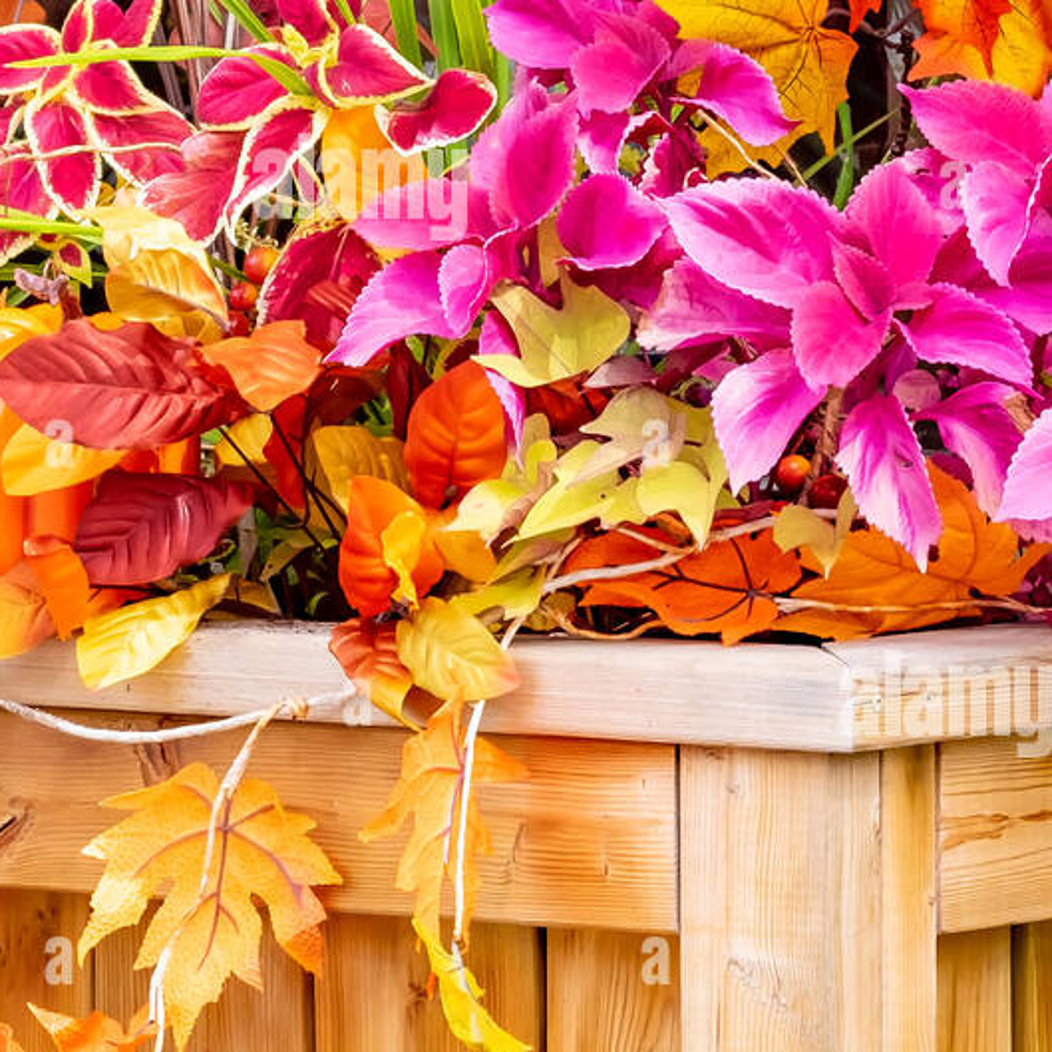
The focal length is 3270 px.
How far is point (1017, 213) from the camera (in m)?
1.178
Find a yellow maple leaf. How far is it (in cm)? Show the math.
Pixel: (207, 885)
Edges: (84, 854), (323, 897)
Size in the image = √((323 − 84)² + (897 − 854)²) = 243 px
Physical size ≈ 9.0 cm
Distance from the camera = focal length × physical size ÷ size in the image = 3270 × 9.0 ÷ 243 = 121.1 cm
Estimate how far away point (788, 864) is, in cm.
120.0
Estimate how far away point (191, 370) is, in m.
1.240
